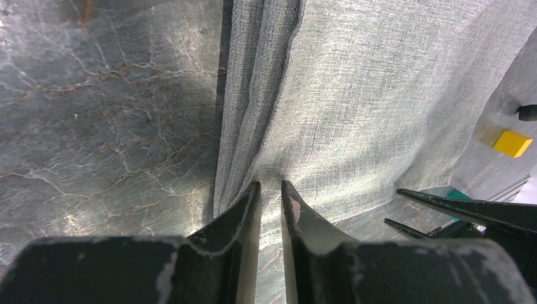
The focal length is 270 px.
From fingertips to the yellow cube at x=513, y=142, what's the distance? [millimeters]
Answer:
354
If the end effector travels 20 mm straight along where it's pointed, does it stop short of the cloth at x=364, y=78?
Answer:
Yes
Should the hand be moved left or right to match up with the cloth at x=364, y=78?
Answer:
right
